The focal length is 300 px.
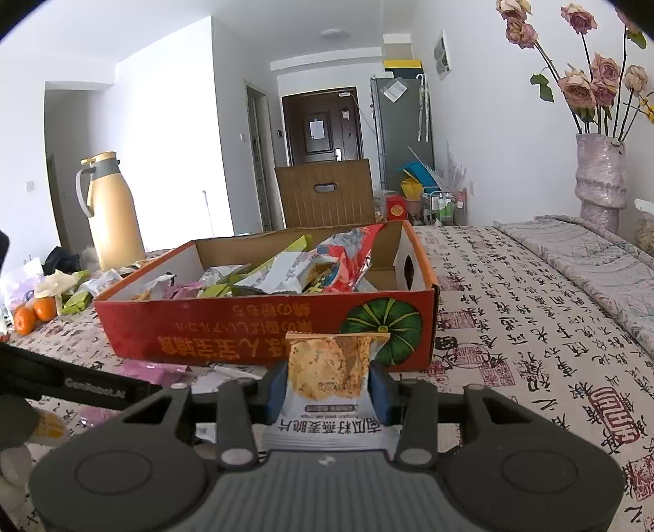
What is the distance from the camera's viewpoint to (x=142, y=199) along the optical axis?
8.952 feet

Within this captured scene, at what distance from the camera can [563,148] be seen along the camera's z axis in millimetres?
654

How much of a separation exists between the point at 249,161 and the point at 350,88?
2.180m

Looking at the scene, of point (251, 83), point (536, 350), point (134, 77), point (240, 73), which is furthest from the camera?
point (251, 83)

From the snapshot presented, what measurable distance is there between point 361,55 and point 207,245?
178.90 inches

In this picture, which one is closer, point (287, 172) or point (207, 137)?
point (287, 172)

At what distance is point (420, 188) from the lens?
241.9 cm

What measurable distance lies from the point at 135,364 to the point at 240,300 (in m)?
0.127

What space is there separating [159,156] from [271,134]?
1.739 meters

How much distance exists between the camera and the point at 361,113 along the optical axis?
4021 mm

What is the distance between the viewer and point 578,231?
45.7 centimetres

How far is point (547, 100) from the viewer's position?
407 mm

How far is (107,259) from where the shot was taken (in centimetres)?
61.9

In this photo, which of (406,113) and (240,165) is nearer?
(406,113)

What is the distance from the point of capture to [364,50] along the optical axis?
333.2 cm

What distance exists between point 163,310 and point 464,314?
28.5cm

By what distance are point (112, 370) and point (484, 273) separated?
471mm

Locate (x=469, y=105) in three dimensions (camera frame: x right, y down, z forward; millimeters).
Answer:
(849, -1140, 1418)

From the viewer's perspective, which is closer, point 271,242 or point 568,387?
point 568,387

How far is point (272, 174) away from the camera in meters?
3.852

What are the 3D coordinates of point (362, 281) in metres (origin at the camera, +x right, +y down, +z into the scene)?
(0.031, -0.013, 0.273)

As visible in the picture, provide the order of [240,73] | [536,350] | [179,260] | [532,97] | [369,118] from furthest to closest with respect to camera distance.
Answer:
1. [369,118]
2. [240,73]
3. [532,97]
4. [179,260]
5. [536,350]

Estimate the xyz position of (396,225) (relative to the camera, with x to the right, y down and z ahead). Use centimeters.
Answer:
(9.1, -9.4, 39.4)
